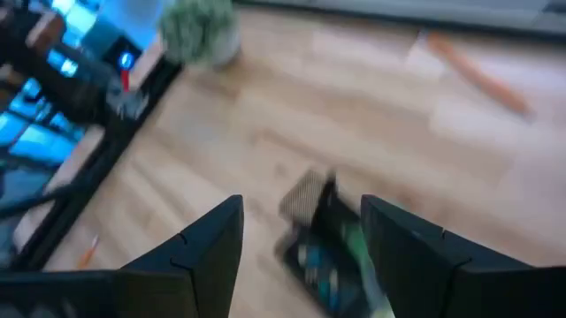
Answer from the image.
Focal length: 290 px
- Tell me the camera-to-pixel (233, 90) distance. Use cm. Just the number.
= 54
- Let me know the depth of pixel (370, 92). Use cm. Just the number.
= 41
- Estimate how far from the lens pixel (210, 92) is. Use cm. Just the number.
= 57
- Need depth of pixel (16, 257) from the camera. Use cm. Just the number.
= 64
